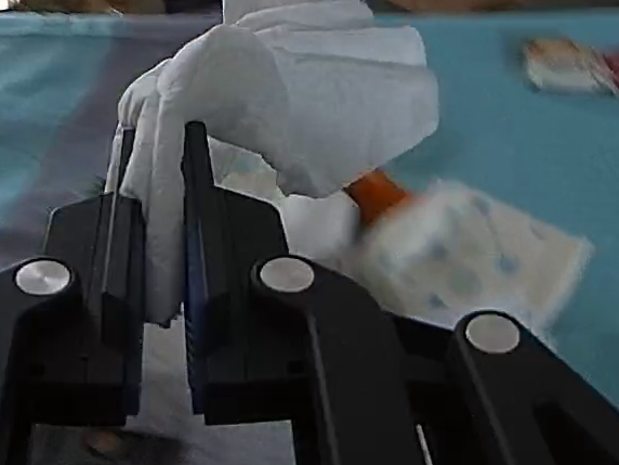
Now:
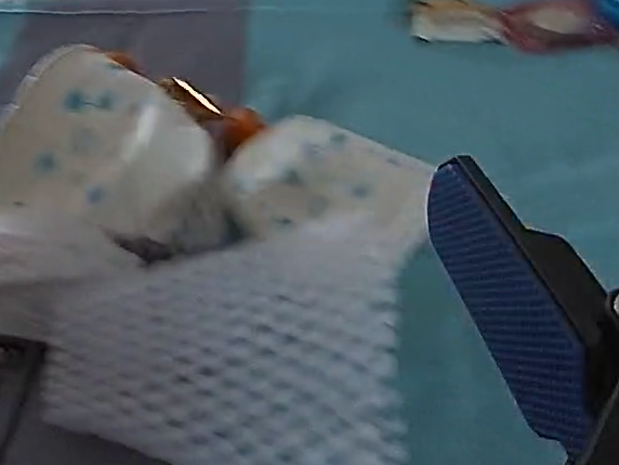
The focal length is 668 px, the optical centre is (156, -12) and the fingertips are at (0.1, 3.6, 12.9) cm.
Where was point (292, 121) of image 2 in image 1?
[437, 190]
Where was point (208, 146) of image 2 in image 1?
[346, 214]
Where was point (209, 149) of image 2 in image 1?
[347, 216]
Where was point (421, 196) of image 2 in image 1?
[570, 272]
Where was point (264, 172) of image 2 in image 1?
[413, 247]
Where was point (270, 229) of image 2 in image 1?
[421, 309]
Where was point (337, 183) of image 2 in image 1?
[484, 257]
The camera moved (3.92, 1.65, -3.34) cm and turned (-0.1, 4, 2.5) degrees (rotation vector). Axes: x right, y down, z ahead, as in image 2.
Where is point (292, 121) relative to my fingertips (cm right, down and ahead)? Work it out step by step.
Same point in image 1: (437, 190)
Lens distortion: too large to triangulate
Depth by eye ≈ 28.2 cm
Right of the camera ≈ 5.9 cm
Down from the camera ≈ 5.8 cm
Offset = (right, down, depth) − fingertips = (5.9, 5.8, 28.2) − (0.1, 3.6, 12.9) = (5.8, 2.2, 15.3) cm
Is that point where the fingertips would close? no
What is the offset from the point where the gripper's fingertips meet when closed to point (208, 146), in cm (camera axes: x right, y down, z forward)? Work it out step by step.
Same point in image 1: (346, 214)
Lens distortion: too large to triangulate
Depth by eye ≈ 26.7 cm
Right of the camera ≈ 2.1 cm
Down from the camera ≈ 6.5 cm
Offset = (right, down, depth) − fingertips = (2.1, 6.5, 26.7) − (0.1, 3.6, 12.9) = (2.0, 2.9, 13.8) cm
Is that point where the fingertips would close? no
